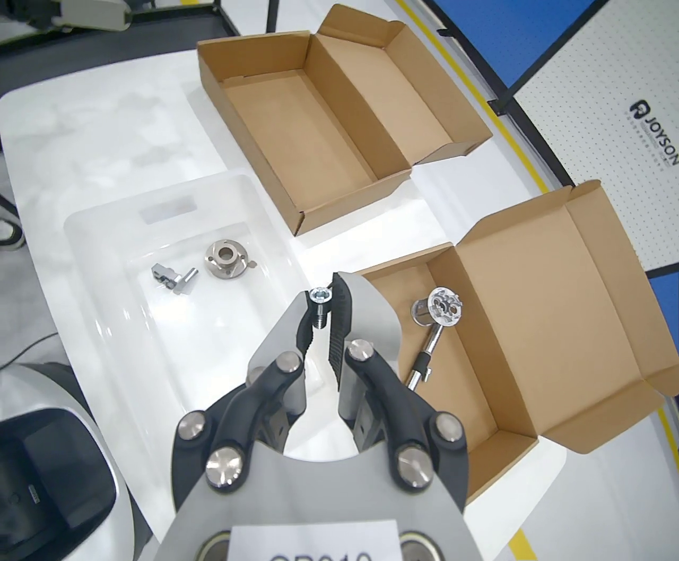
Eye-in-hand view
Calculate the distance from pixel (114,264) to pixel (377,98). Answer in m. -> roughly 0.491 m
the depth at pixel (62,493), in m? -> 0.456 m.
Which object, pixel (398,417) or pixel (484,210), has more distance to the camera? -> Pixel (484,210), I'd say.
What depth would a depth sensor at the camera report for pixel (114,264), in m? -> It's roughly 0.310 m from the lens.
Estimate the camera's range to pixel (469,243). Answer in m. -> About 0.388 m.
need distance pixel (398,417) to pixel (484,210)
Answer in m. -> The distance is about 1.591 m.
